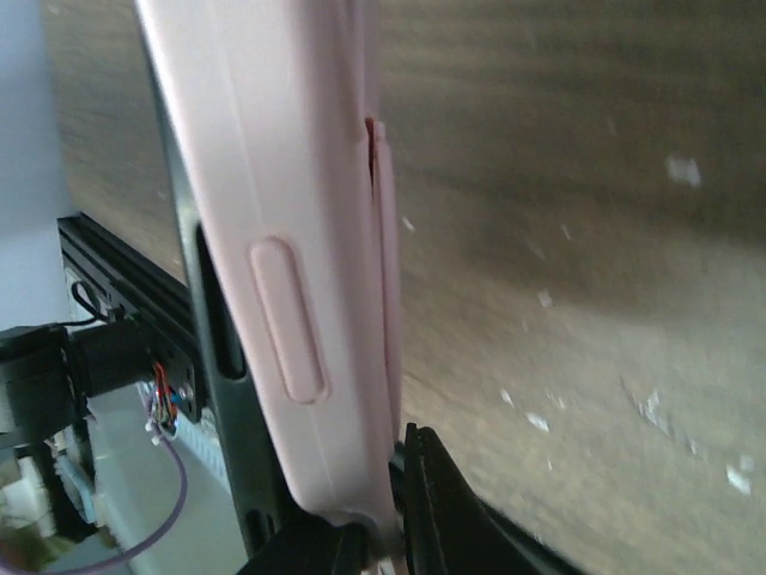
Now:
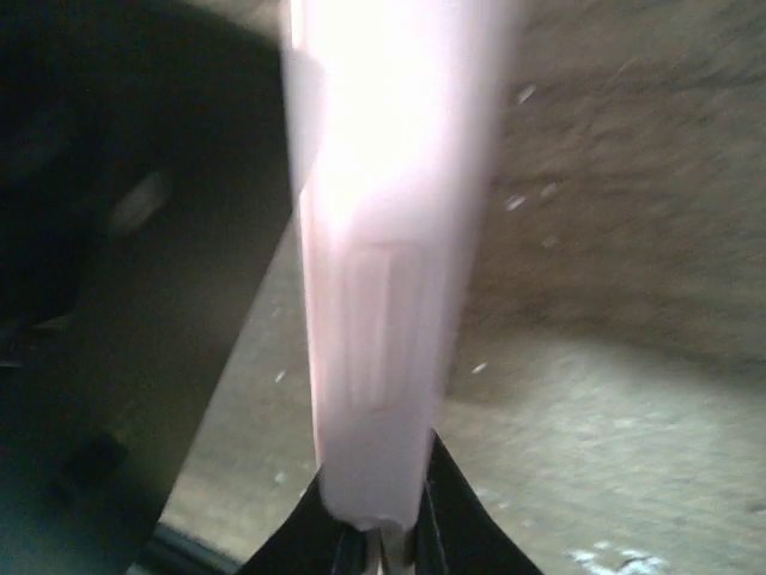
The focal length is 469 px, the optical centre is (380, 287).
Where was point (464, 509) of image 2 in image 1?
on the gripper
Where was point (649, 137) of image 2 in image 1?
out of view
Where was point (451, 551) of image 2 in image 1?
on the gripper
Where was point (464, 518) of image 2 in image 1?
on the gripper
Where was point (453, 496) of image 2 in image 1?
on the gripper
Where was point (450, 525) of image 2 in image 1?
on the gripper
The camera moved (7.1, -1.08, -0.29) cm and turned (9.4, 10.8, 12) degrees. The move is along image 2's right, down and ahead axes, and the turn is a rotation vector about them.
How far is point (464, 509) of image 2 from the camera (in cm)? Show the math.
Same point in image 1: it moves with the camera, so can't triangulate
Estimated depth ≈ 6.1 cm
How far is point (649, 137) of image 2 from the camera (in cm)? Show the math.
Same point in image 1: out of view, so can't triangulate
Estimated depth ≈ 10.7 cm
